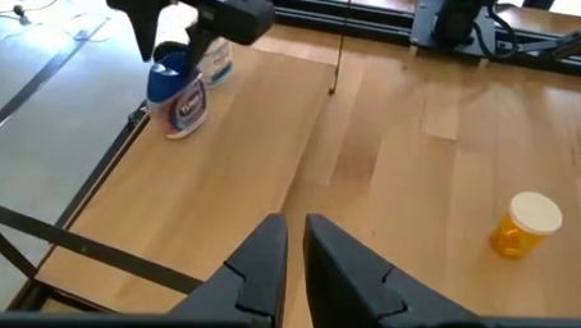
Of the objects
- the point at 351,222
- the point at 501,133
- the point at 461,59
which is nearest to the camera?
the point at 351,222

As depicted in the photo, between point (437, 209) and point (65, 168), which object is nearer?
point (437, 209)

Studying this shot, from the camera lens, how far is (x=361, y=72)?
68.2 centimetres

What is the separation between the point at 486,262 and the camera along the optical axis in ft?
1.528

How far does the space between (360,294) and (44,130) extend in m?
2.071

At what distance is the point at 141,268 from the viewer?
0.251 metres

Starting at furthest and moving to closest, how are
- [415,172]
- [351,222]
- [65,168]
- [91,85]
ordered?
[91,85]
[65,168]
[415,172]
[351,222]

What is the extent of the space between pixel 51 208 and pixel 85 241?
4.832ft

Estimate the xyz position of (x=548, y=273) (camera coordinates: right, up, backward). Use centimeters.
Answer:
(27.2, -11.6, -45.8)

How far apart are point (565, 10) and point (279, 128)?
729mm

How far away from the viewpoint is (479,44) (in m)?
0.688

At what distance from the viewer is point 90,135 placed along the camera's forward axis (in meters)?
1.782

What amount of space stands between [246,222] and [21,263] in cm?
21.7

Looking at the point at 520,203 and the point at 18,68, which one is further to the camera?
the point at 18,68

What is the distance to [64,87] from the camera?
199.7 cm

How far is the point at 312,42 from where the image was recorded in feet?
2.377

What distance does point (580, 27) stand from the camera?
0.771 m

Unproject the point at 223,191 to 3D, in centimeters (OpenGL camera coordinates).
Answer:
(-7.6, -3.1, -45.9)

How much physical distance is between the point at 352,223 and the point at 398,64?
1.083 feet

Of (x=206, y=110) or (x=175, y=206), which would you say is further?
(x=206, y=110)

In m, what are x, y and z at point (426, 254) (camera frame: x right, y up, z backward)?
(0.149, -0.100, -0.469)

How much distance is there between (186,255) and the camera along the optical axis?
0.408 m

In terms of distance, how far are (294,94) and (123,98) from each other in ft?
5.353
